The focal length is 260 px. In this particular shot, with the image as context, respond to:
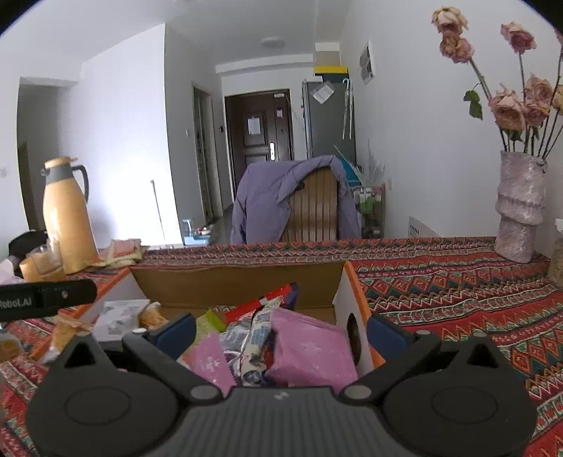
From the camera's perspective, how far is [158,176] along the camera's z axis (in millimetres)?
2516

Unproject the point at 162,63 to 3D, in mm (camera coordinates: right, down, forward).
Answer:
(-1293, -2051, 2034)

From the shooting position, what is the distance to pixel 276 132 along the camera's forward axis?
430.8 centimetres

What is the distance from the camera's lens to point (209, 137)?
3709mm

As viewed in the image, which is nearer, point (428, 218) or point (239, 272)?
point (239, 272)

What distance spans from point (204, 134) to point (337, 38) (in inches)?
96.22

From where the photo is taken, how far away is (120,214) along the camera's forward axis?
2673 mm

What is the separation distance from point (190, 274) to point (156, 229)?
2724 mm

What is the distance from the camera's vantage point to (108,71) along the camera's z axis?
2.002 metres

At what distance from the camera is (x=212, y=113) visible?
11.856ft

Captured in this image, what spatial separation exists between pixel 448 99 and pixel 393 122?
0.736 metres

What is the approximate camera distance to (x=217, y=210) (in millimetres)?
4024

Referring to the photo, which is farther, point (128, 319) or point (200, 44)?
point (200, 44)

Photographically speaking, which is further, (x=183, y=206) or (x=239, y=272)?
(x=183, y=206)

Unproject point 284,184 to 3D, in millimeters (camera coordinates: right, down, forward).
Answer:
(6, -301, 1111)

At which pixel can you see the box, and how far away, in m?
[239,281], 0.354 m

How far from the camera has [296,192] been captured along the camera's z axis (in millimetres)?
1125

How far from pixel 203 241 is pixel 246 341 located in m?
2.700
